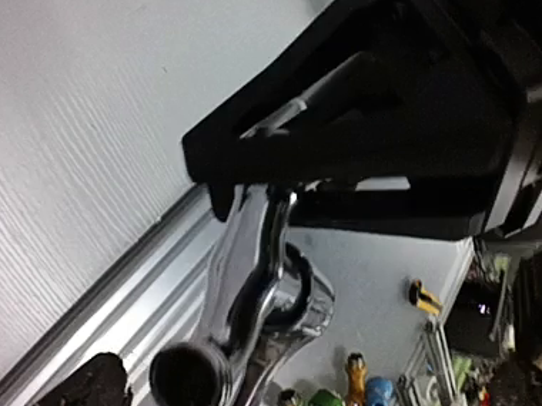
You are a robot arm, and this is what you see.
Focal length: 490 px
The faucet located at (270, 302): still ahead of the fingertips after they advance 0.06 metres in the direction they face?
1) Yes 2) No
2
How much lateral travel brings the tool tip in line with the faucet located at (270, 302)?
0.011 metres left
